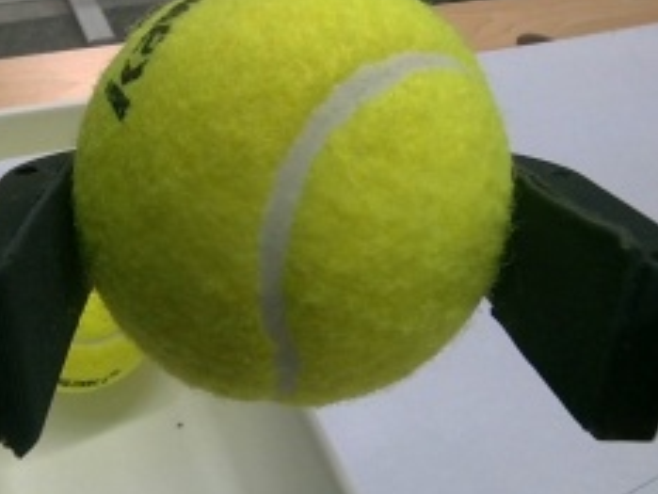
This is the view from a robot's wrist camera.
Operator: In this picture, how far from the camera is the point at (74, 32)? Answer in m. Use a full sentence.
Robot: From the lens, the point at (74, 32) is about 1.586 metres away.
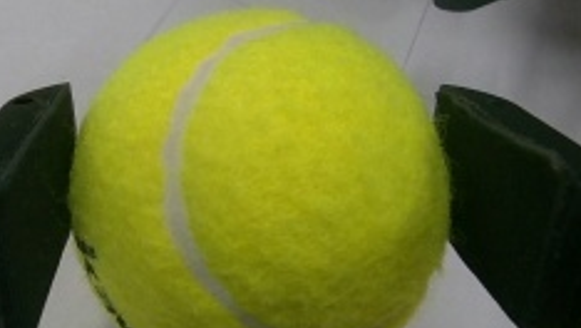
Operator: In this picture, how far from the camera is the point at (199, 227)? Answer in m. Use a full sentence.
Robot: From the lens, the point at (199, 227) is about 0.078 metres away.
